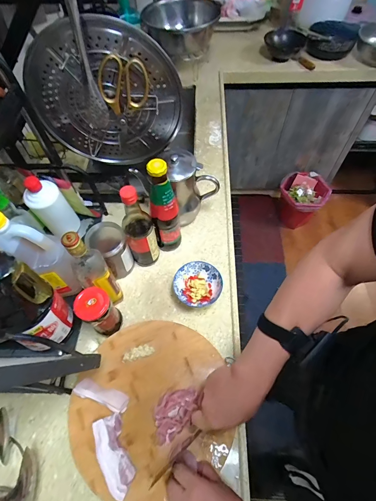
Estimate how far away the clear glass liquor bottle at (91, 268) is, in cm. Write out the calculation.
Edge pixels: (73, 231), (114, 304)
True span ≈ 17.0 cm
Span in pixels = √((114 − 73)² + (304 − 231)²) = 84 px
Focal length ≈ 280 px
Distance from the camera = focal length × true span ÷ span in pixels = 280 × 17.0 ÷ 84 = 56.7 cm
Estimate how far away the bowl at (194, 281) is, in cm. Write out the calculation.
Edge pixels: (172, 284), (222, 284)
True span ≈ 11.9 cm
Span in pixels = 222 − 172 = 50 px
Distance from the camera = focal length × true span ÷ span in pixels = 280 × 11.9 ÷ 50 = 66.6 cm
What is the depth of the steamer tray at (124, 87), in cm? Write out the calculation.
Edge pixels: (24, 89), (183, 89)
True span ≈ 32.6 cm
Span in pixels = 183 − 24 = 159 px
Distance from the camera = focal length × true span ÷ span in pixels = 280 × 32.6 ÷ 159 = 57.4 cm
